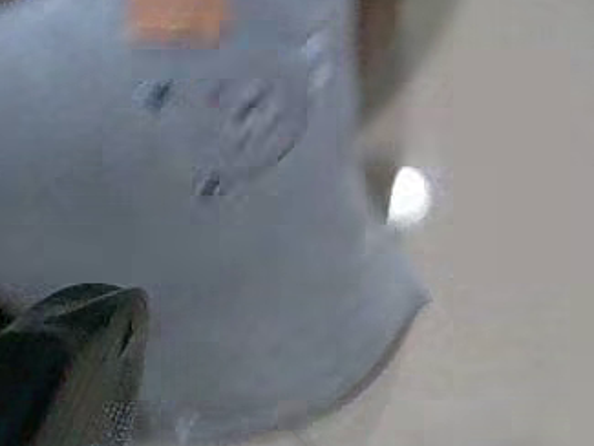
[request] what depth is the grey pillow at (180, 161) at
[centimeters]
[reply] approx. 35.6 centimeters
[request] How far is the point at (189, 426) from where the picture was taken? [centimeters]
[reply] approx. 54.9 centimeters
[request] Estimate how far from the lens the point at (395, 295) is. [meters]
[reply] approx. 0.578 meters
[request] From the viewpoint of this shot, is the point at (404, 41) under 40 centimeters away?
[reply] nope
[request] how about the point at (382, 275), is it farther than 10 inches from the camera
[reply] yep
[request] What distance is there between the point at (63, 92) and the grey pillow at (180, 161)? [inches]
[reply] approx. 2.4 inches
